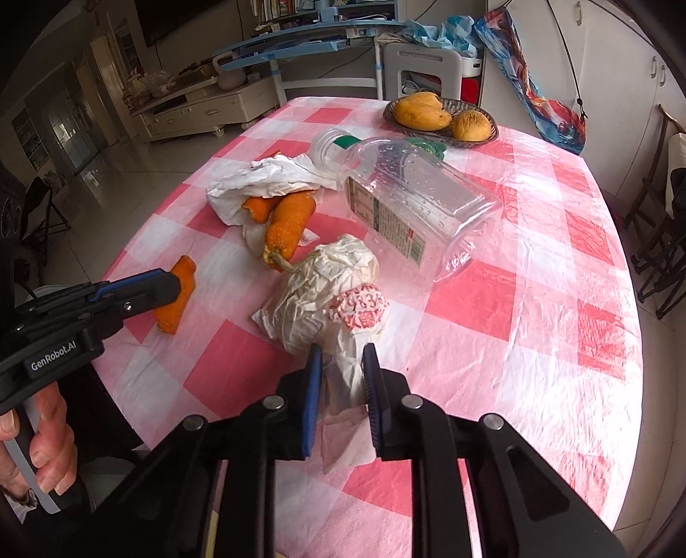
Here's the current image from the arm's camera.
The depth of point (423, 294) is 15 cm.
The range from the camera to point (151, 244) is 21 cm.
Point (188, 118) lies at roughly 129 cm from the camera.
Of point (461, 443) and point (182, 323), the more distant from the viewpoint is point (182, 323).
